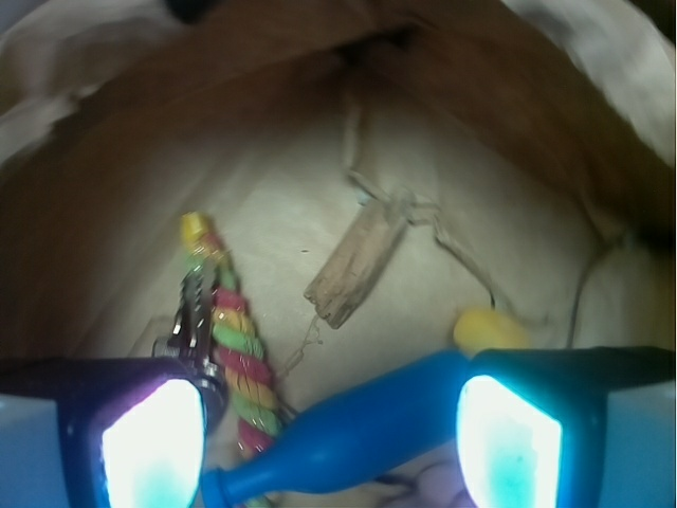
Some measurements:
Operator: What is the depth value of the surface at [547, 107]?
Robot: roughly 14.2cm
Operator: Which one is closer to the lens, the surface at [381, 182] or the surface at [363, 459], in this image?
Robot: the surface at [363, 459]
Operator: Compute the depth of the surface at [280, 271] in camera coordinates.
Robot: roughly 16.2cm
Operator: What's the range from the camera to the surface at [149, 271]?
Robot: roughly 15.9cm
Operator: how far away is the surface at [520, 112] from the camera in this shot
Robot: roughly 15.0cm
